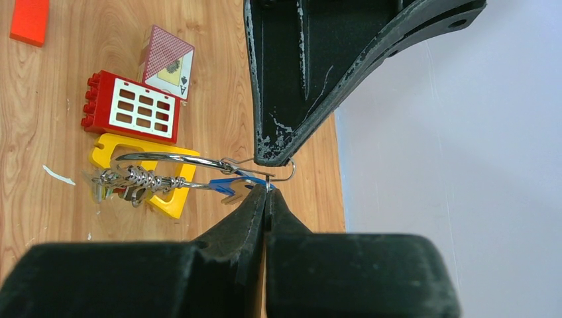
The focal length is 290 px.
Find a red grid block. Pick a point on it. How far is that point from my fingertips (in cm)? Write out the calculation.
Where the fingertips would meet: at (266, 191), depth ≈ 14.9 cm
Red grid block: at (129, 109), depth ≈ 32.2 cm
Forward = object depth - fingertip depth = 32.2 - 14.9 = 17.3 cm
Right of the fingertips ≈ -16.3 cm
Down from the fingertips ≈ -7.2 cm
Distance = √(forward² + right² + down²) = √(17.3² + (-16.3)² + (-7.2)²) = 24.8 cm
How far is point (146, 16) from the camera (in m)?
0.388
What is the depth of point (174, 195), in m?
0.370
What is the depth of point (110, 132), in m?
0.317
